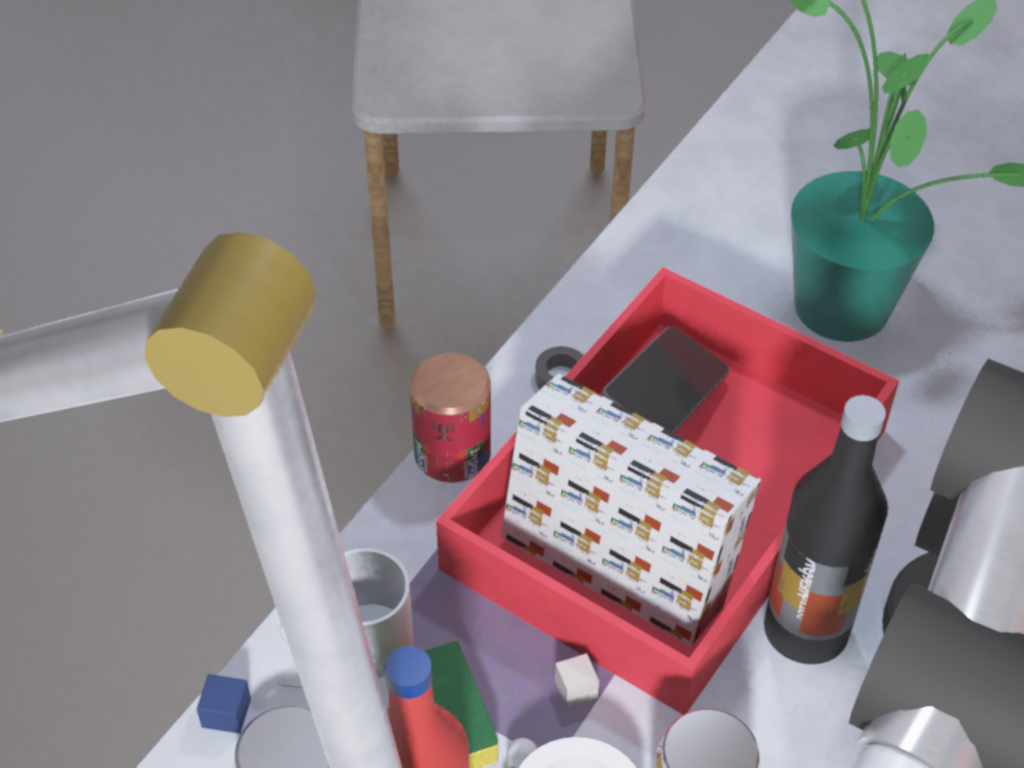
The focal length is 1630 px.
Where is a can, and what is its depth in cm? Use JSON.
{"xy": [451, 417], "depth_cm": 146.2}
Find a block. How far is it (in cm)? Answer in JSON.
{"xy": [223, 703], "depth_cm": 134.9}
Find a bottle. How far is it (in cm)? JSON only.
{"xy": [829, 543], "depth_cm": 128.0}
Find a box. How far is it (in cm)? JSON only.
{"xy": [626, 507], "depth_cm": 136.8}
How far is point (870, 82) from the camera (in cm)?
147.3
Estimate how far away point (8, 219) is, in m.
2.92
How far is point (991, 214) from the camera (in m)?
1.78
